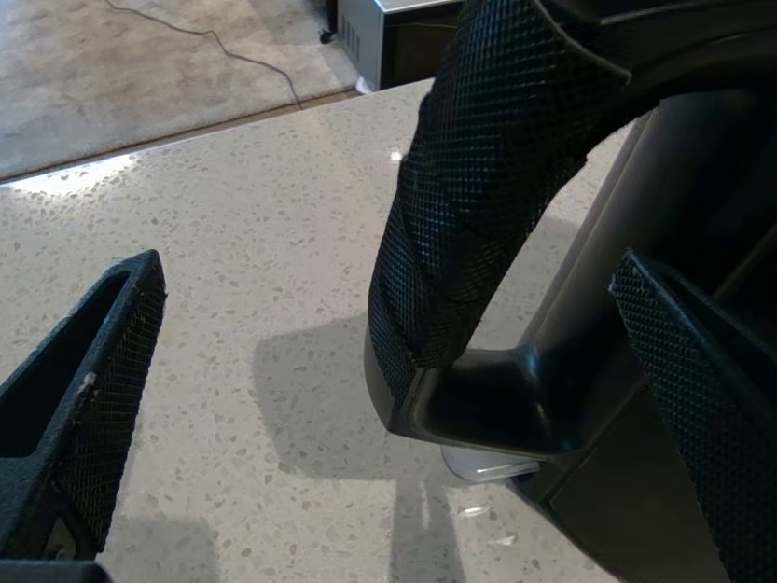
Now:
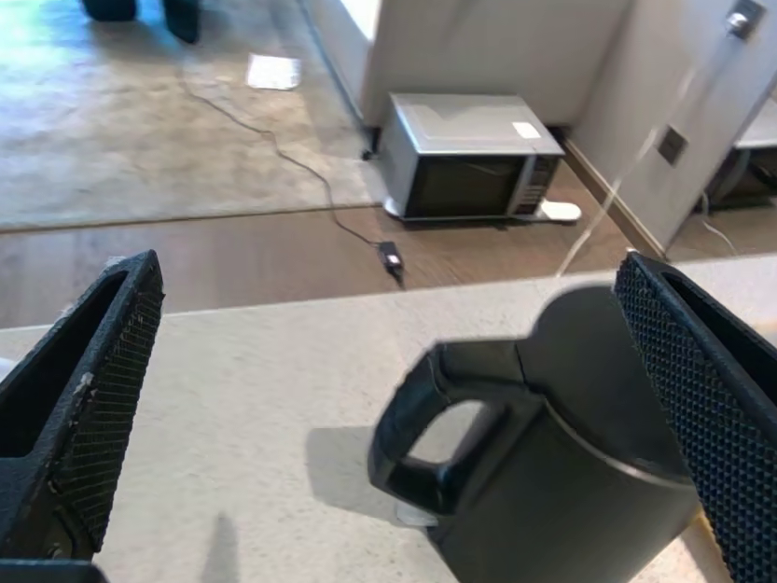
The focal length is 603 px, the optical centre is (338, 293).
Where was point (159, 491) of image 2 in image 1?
hidden
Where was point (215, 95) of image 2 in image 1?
[142, 3]
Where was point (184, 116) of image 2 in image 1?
[111, 32]
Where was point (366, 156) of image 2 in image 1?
[325, 37]
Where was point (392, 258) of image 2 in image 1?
hidden
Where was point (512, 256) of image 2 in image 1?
hidden
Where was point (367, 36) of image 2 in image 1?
out of view
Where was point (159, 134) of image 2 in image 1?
[87, 58]
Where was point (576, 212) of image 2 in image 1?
hidden
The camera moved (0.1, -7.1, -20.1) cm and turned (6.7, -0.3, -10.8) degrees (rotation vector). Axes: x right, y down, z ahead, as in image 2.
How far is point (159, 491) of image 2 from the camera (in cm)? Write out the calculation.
Match in image 1: hidden, so can't triangulate
Depth by eye ≈ 41.5 cm
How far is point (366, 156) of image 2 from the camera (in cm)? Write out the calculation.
Match in image 1: (325, 37)
Lens distortion: small
With the camera's turn undone = (325, 37) rotated by (-6.7, 0.3, 10.8) degrees = (368, 119)
Disparity in y = 119 - 156 = -37 px
Pixels from centre = 119 - 293 = -174 px
Depth = (focal length · move down - pixels from centre · move ahead) / disparity = (603 · (-7.1) - (-174) · (-20.1)) / (-37) = (-4281.3 - 3497.4) / (-37) = -7778.7 / (-37) = 210.2 cm
